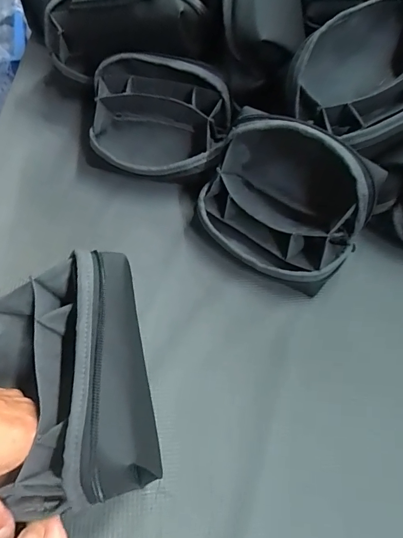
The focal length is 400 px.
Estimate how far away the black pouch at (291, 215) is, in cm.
39.7
